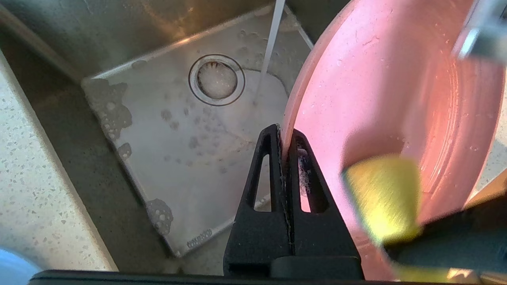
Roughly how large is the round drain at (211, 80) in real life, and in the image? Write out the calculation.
Physical size ≈ 11.6 cm
Opposite edges: (189, 80), (244, 80)
Apparent size = 244 - 189 = 55 px
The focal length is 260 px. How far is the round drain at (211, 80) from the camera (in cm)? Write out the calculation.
Distance from the camera = focal length * physical size / apparent size = 260 * 11.6 / 55 = 54.8 cm
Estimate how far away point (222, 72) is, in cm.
55.1
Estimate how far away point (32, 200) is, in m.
0.246
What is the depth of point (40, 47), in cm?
37.1
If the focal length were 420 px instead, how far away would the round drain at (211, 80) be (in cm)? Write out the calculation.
Distance from the camera = focal length * physical size / apparent size = 420 * 11.6 / 55 = 88.6 cm
